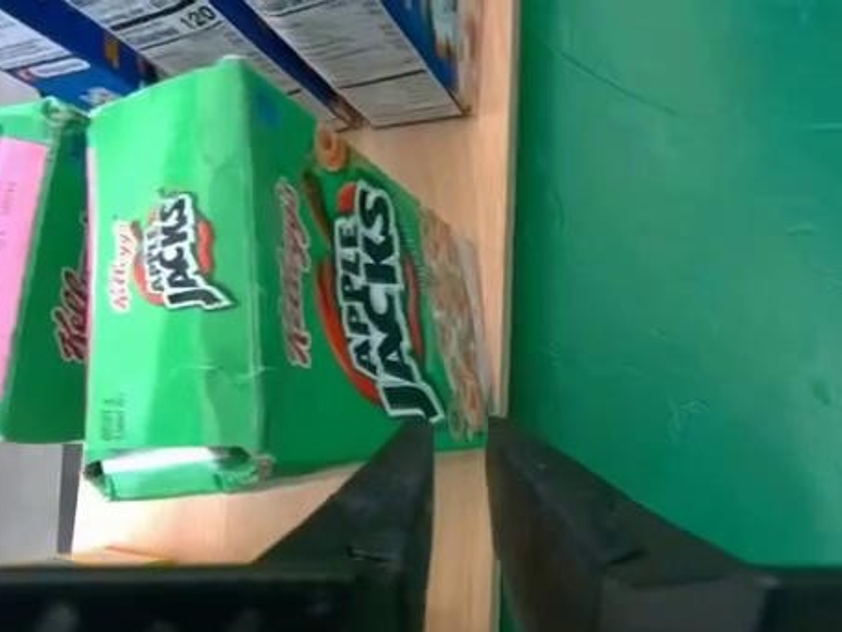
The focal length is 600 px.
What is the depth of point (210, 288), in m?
0.095
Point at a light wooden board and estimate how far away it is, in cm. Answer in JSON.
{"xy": [446, 157], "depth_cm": 21.9}
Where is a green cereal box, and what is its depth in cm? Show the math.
Position in the image: (282, 303)
Endpoints: (264, 81), (288, 476)
Size in the image = √((288 - 264)² + (476 - 81)²) = 396 px
True size ≈ 6.9 cm
Depth = focal length · true size / size in the image = 600 · 6.9 / 396 = 10.5 cm
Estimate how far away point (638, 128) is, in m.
0.236
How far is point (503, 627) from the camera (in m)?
0.213
